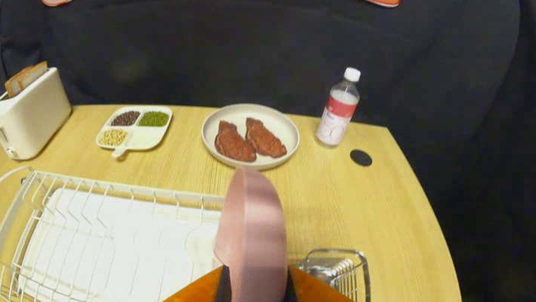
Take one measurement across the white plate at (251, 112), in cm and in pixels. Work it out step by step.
True size ≈ 18.7 cm
Opposite edges: (202, 133), (299, 140)
Size in the image = √((299 - 202)² + (140 - 133)²) = 97 px
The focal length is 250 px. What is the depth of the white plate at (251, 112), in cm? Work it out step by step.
Distance = focal length · true size / size in the image = 250 · 18.7 / 97 = 48.2 cm
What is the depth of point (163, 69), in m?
0.53
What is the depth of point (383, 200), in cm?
39.8
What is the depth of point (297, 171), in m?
0.43
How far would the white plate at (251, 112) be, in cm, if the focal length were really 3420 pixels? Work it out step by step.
Distance = focal length · true size / size in the image = 3420 · 18.7 / 97 = 659.3 cm
